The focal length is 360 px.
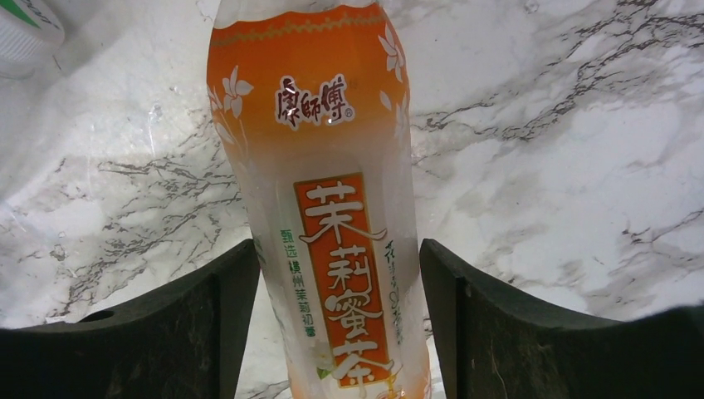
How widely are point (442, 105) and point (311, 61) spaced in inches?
3.25

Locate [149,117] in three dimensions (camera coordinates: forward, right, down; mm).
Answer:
(150, -86, -35)

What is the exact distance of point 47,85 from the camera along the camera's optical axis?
0.142m

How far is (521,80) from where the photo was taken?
157 mm

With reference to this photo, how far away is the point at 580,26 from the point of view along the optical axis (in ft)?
0.494

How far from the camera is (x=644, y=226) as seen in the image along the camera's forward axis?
192mm

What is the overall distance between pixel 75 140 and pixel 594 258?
261 millimetres

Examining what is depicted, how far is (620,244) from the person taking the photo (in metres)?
0.195

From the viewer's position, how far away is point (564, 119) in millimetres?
165

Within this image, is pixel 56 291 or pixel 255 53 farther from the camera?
pixel 56 291

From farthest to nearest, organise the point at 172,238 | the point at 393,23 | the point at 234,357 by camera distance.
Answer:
1. the point at 172,238
2. the point at 393,23
3. the point at 234,357

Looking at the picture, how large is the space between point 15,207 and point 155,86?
0.287 ft

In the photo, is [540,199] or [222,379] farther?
[540,199]

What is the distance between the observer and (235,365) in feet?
0.385

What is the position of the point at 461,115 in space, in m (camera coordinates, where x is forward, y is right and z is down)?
(0.161, 0.048, -0.039)

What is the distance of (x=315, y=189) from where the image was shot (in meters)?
0.104

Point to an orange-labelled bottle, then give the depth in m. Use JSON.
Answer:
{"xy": [315, 125], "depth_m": 0.097}

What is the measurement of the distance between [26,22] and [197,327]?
10.2 centimetres
